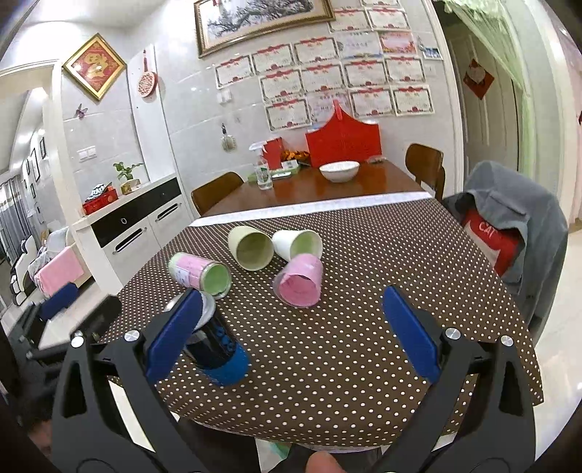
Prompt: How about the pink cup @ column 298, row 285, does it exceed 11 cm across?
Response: no

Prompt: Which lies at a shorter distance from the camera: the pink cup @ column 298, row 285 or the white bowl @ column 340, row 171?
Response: pink cup

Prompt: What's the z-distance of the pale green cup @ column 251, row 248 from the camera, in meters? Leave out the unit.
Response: 0.47

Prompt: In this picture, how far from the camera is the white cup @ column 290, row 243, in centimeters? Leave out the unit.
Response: 39

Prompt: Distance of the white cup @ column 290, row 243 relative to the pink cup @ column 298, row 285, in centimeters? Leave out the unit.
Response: 9

